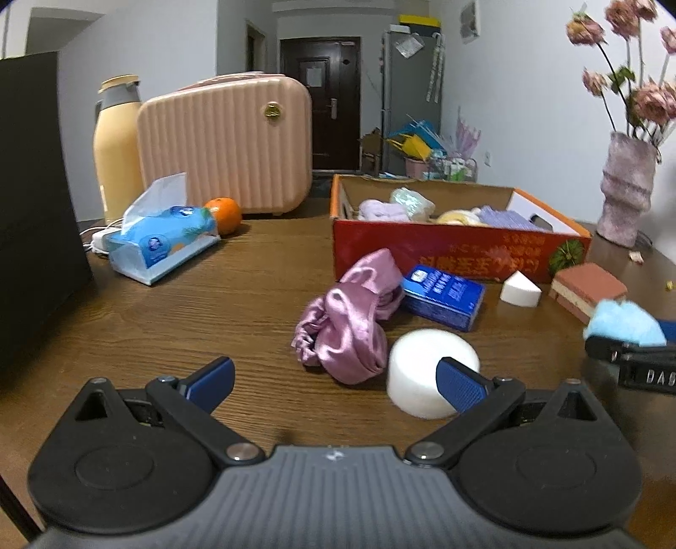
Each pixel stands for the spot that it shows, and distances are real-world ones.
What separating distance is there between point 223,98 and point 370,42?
4.530m

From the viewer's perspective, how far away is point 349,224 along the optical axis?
30.0cm

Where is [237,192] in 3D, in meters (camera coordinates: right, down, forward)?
(-0.163, -0.148, 0.489)

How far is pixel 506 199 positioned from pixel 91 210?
3828 mm

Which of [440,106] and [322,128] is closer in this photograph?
[440,106]

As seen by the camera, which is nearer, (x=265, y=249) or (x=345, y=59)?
(x=265, y=249)

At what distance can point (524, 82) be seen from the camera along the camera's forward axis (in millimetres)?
1113

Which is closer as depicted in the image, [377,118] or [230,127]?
[230,127]

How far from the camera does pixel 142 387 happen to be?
202 mm

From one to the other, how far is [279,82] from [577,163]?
3.541 feet

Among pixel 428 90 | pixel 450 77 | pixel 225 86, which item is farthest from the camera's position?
pixel 428 90

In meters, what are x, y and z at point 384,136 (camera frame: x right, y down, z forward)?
(0.455, -1.378, 2.754)

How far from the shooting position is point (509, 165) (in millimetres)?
1411

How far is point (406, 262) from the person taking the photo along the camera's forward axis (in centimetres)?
32.1

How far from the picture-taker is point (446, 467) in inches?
2.24

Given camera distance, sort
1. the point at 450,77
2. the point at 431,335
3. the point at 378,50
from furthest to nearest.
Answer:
the point at 378,50 → the point at 450,77 → the point at 431,335

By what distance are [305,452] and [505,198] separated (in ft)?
1.865

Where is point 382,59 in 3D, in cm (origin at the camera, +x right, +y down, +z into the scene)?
(43.8, -210.6, 242.9)

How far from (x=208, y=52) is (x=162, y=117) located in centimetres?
241.1

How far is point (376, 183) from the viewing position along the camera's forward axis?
0.497 m

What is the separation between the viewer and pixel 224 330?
26.6 centimetres

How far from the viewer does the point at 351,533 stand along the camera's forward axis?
0.038m

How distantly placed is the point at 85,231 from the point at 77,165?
3237 millimetres
